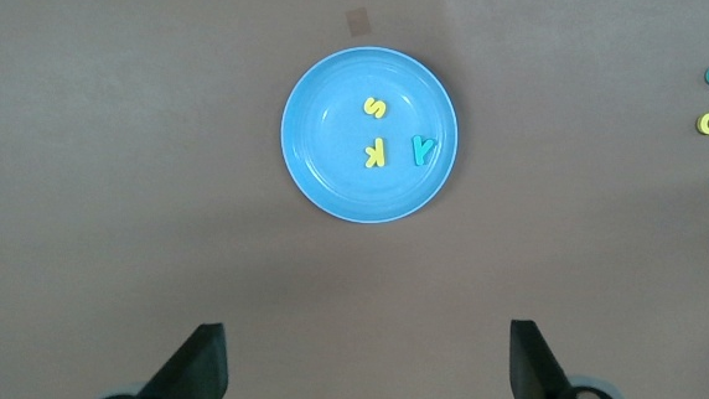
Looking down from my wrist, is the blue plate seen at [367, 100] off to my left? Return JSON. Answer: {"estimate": true}
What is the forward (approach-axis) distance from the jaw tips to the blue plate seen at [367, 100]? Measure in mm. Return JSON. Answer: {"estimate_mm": 395}
